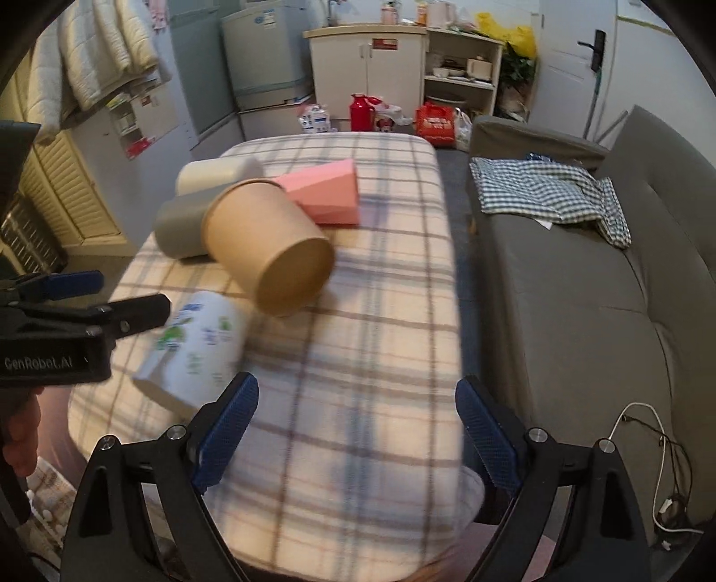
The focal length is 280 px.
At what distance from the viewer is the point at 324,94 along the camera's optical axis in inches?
57.09

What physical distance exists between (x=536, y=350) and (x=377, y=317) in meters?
0.36

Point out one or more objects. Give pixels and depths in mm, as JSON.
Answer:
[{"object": "brown paper cup", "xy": [269, 244], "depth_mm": 169}, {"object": "pink cup", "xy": [331, 193], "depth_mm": 243}, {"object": "grey sofa", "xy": [582, 291], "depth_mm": 461}, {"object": "plaid-covered table", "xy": [358, 358], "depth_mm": 197}, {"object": "checked cloth", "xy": [551, 188], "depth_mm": 606}, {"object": "cream cup", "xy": [215, 173], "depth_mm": 263}]

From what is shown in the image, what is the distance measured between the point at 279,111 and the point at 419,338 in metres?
1.91

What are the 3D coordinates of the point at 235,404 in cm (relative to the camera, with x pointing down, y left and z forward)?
(3.8, 4.5, 8.9)

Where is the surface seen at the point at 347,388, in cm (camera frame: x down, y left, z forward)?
(6.1, 0.7, 18.5)

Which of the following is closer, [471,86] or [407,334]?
[407,334]

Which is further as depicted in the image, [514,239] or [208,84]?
[208,84]

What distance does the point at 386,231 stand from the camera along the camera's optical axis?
0.28 m

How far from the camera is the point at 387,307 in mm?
222

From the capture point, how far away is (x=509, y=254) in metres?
0.54

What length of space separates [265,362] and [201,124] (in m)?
1.78

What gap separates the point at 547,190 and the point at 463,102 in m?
1.26

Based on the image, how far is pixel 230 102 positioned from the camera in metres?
1.42

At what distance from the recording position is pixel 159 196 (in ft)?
3.50

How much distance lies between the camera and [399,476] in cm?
14.8

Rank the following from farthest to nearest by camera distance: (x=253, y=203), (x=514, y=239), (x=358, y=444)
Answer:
(x=514, y=239)
(x=253, y=203)
(x=358, y=444)

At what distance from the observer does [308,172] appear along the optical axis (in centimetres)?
24.9
